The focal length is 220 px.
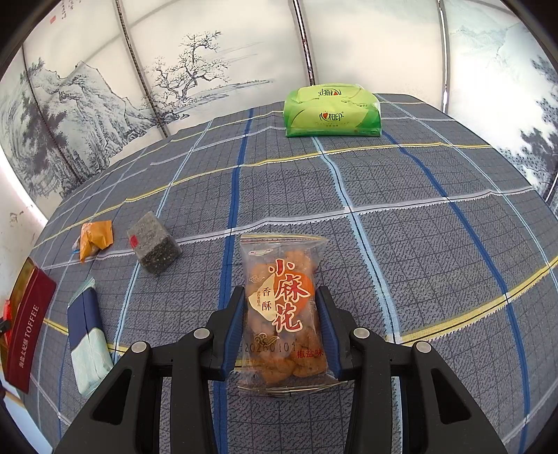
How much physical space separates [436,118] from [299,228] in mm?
389

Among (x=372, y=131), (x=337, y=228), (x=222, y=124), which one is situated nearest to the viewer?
(x=337, y=228)

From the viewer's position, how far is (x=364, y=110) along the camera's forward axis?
0.756 feet

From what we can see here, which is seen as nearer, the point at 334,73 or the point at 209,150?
the point at 209,150

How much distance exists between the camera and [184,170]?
0.971 feet

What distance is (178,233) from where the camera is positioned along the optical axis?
0.20 metres

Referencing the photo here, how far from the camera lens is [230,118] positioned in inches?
16.98

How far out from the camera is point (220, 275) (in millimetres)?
156

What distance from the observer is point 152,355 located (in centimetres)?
6.5

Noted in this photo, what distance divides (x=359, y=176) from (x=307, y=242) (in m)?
0.12

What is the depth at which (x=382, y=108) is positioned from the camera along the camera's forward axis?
13.21 inches

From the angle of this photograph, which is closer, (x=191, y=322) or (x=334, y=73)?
(x=191, y=322)

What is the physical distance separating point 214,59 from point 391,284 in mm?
664

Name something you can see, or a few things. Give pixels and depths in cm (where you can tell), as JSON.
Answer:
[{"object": "green tissue pack", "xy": [331, 109], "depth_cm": 24.2}, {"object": "dark speckled cube", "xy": [153, 244], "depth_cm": 15.9}, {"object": "navy-and-white packet", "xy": [87, 328]}, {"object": "orange packet", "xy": [96, 238], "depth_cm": 20.1}, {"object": "plaid tablecloth", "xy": [418, 244], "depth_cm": 13.7}]

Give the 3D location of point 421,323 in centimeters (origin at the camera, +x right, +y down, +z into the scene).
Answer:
(8.5, 5.2, 10.1)

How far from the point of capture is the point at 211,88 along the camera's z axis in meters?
0.50

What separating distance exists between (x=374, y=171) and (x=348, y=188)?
0.04m

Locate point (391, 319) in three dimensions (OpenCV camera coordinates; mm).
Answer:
(67, 49, 109)
